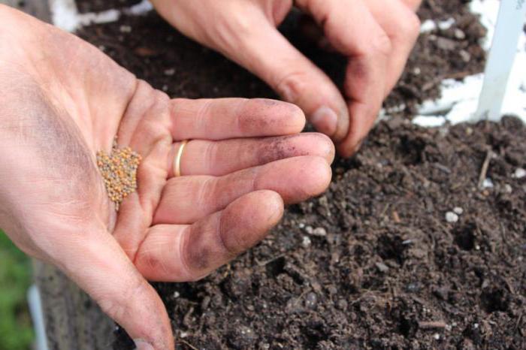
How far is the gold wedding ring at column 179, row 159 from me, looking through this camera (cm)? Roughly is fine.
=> I'd say 46 centimetres.
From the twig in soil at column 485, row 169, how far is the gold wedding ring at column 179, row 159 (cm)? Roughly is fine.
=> That's roughly 16 centimetres.
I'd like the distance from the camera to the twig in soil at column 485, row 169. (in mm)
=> Roughly 498 millimetres from the viewpoint.
